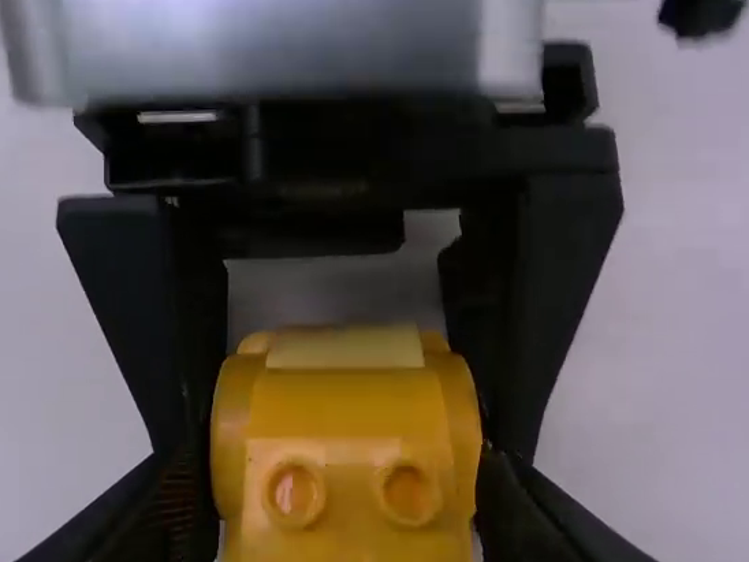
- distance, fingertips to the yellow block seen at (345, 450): 0.7 cm
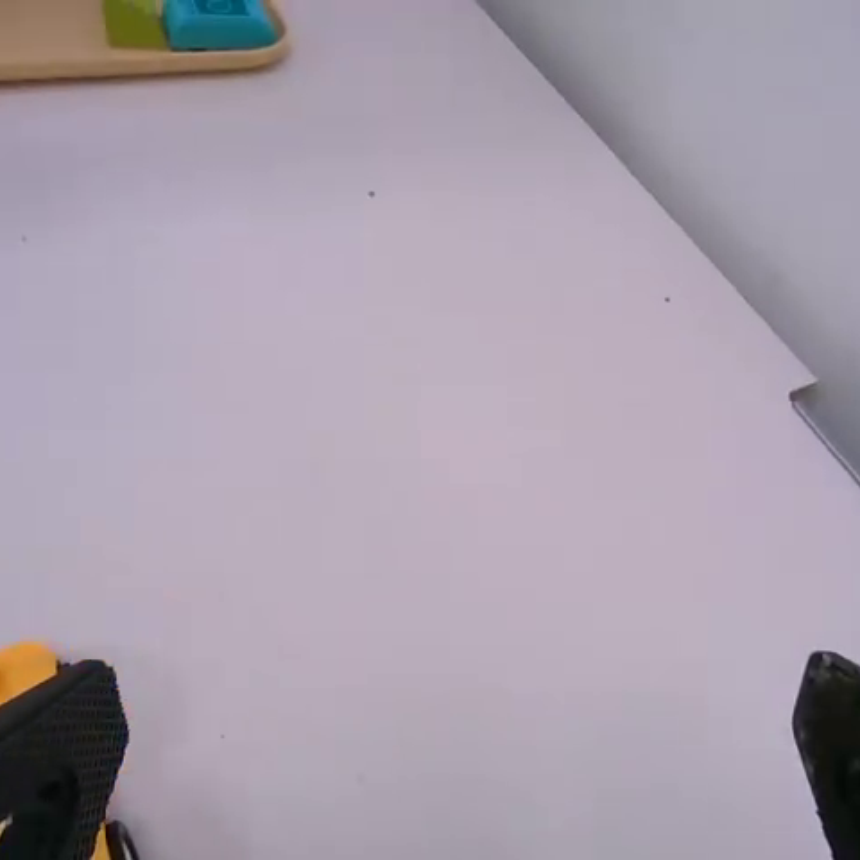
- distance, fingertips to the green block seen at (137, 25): 44.8 cm
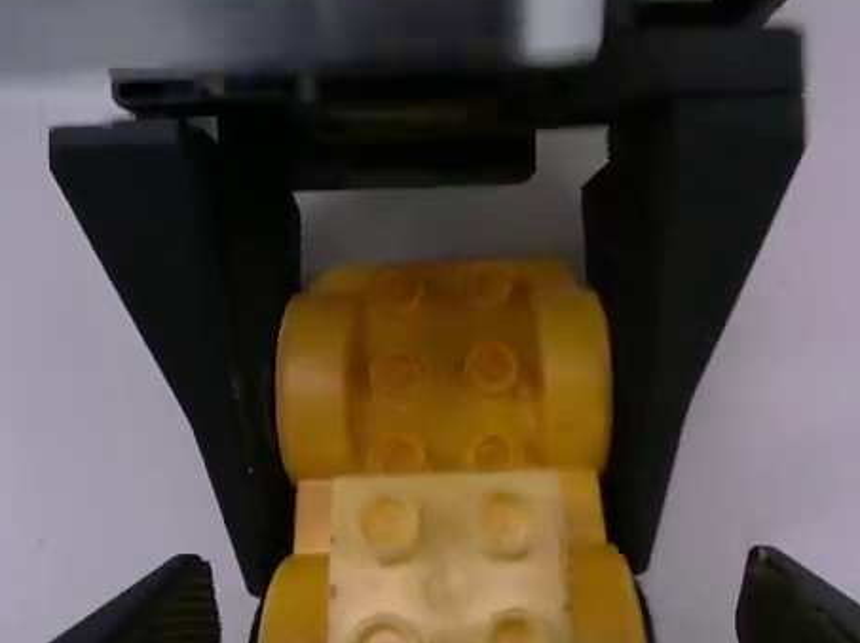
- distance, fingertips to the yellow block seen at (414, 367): 3.8 cm
